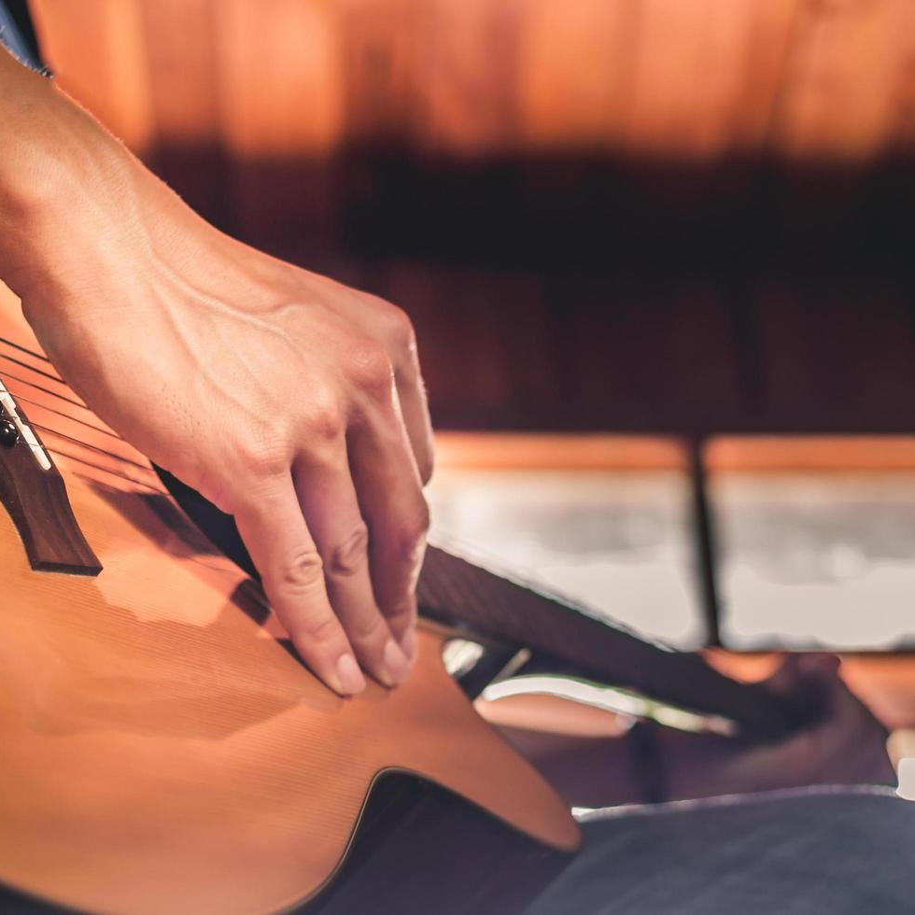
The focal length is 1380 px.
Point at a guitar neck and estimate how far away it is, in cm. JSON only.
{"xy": [593, 645], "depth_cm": 75.0}
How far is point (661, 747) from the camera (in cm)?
94.1
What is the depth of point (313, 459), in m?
0.48
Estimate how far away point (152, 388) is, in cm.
45.0
